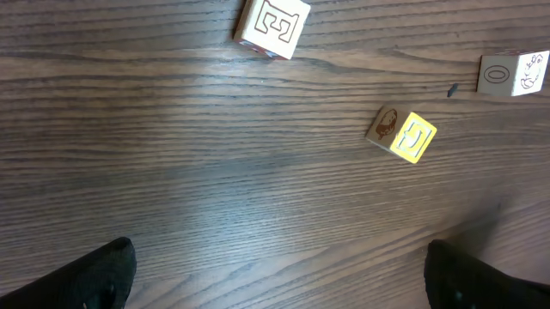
Prompt: Sideways adjustment for the lettered block seen at <512, 71> in m? Round it.
Response: right 0.18 m

Prompt: How far is the lettered block seen at <512, 71> displaced vertically from the end effector's aim, in the end effector frame in m? Round it.
Response: up 0.04 m

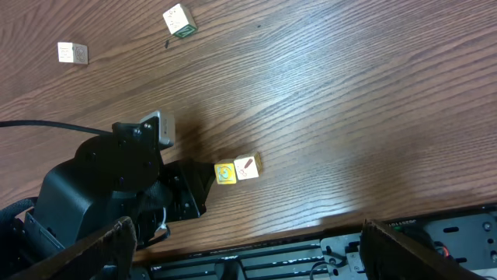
Prompt: Sideways adjustment for the pale block seen at <73, 51> in m? Round it.
Response: left 0.28 m

Prompt: How far is the pale block seen at <73, 51> displaced vertically from the end effector's aim, in the end effector frame in m? Round it.
Response: up 0.03 m

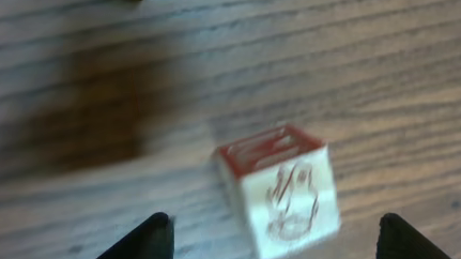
Prompt: How far is the block seen at <274, 165> displaced vertically from the end effector's aim, in the end effector frame in m? Round it.
Response: up 0.01 m

